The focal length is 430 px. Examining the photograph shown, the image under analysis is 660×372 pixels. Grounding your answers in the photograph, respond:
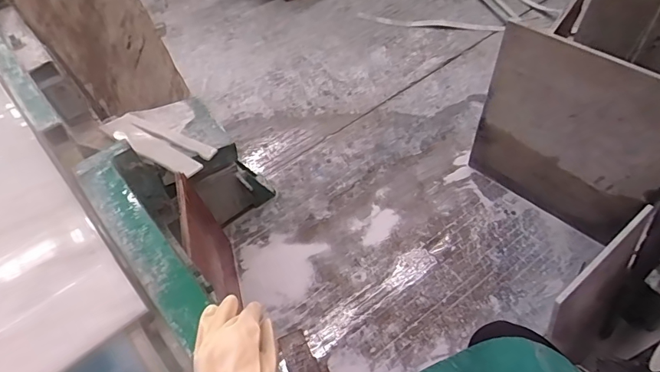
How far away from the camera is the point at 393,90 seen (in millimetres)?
1830

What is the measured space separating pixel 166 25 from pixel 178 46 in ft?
0.63

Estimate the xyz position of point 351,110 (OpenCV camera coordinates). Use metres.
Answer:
(0.093, -0.314, 1.802)

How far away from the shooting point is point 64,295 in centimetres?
58.9

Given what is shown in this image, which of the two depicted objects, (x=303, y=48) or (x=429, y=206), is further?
(x=303, y=48)

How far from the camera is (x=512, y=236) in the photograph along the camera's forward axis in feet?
4.53

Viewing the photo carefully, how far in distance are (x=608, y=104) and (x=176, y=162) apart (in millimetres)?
1100

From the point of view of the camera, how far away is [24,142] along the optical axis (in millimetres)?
757

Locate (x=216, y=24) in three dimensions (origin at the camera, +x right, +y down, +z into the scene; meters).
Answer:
(-0.550, -0.791, 2.190)

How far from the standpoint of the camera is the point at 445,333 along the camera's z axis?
1233mm

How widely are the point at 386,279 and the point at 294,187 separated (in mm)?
482

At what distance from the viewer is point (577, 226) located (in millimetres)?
1386

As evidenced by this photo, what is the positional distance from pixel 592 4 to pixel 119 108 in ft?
5.78

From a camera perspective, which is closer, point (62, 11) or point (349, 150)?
point (62, 11)

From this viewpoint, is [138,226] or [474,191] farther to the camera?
[474,191]

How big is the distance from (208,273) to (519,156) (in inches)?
39.44

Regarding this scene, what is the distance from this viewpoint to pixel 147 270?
2.092ft

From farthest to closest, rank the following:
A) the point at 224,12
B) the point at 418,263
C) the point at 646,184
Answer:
the point at 224,12, the point at 418,263, the point at 646,184

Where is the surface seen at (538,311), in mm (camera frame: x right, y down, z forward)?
(624, 373, 1235)

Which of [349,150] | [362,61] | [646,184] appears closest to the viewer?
[646,184]

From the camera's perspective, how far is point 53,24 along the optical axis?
1.16m

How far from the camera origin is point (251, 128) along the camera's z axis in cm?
179.1

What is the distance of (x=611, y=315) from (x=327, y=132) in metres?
1.13
